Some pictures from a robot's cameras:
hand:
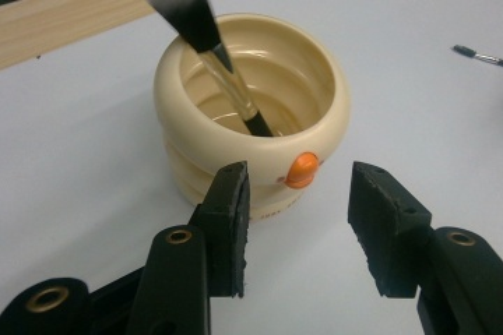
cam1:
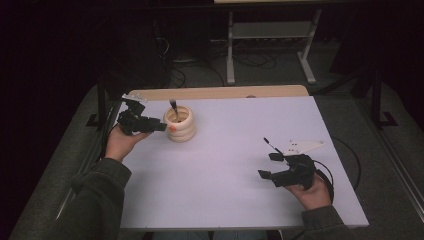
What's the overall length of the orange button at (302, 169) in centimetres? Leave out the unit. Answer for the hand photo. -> 2.0
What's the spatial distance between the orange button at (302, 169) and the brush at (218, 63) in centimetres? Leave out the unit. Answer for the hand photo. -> 7.1
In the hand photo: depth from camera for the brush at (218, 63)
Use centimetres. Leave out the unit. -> 15.6
